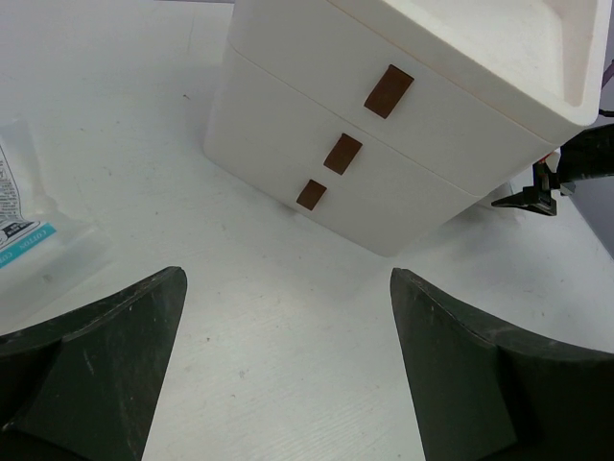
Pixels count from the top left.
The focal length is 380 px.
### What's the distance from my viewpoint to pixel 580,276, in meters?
It's roughly 0.583 m from the lens.

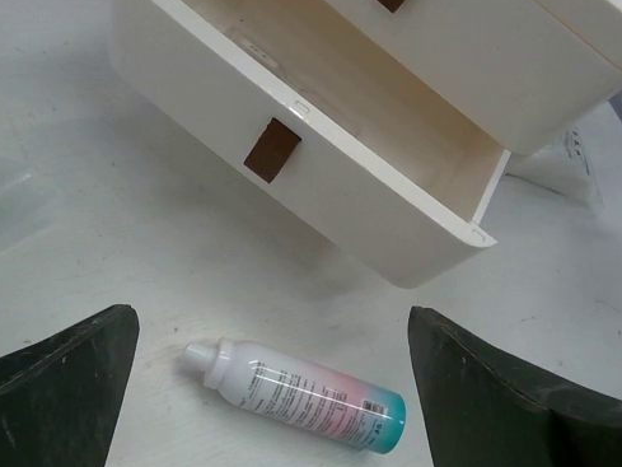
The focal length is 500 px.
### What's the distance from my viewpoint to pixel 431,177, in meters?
It's roughly 0.394 m from the lens.

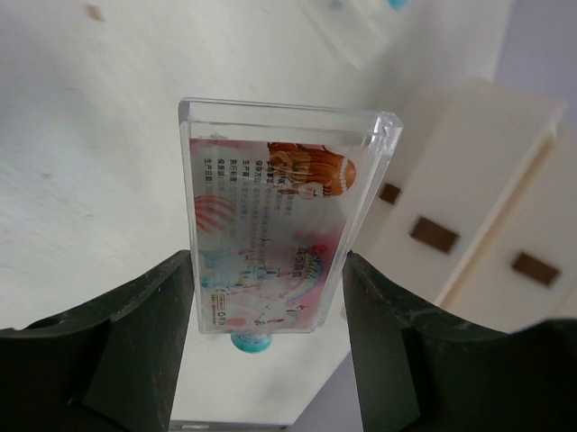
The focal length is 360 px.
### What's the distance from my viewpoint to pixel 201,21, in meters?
It's roughly 0.198 m from the lens.

